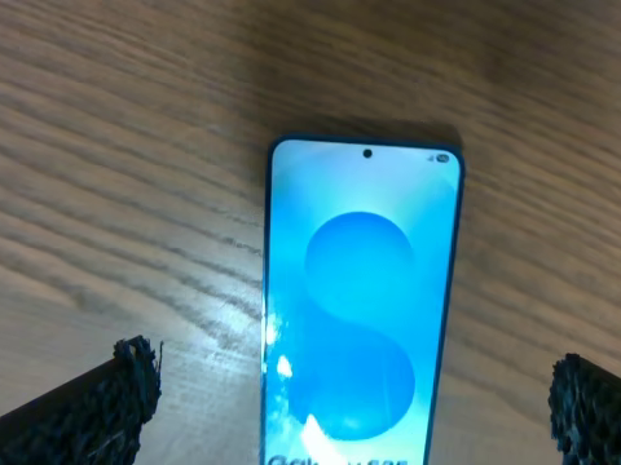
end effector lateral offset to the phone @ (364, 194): Right: 0.005 m.
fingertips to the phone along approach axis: 0.080 m.
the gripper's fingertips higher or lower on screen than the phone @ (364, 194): Lower.
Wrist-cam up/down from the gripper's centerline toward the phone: Up.
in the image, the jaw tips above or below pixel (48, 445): Above.
